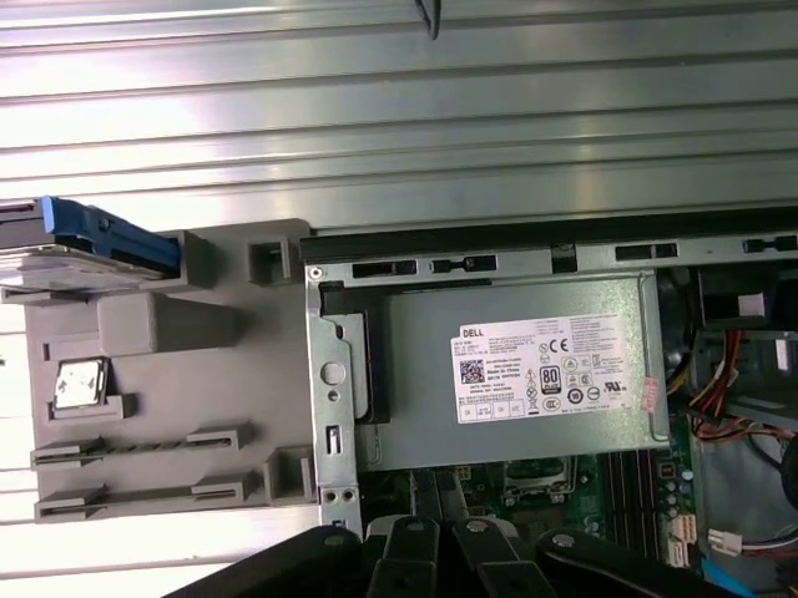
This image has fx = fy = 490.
Tell me how far into the scene the power supply sits, measured from the camera. Measure in centimeters. Roughly is fine.
22
Tell me how far into the scene the grey fixture sits, measured from the camera. Measure in centimeters. Roughly is fine.
36
Tell me how far into the scene the disk sits, measured from the camera. Measure in centimeters. Roughly is fine.
26
How far should the jaws open to grab the power supply in centimeters? Roughly is fine.
8
How long is the power supply physically in centimeters? Roughly is fine.
12
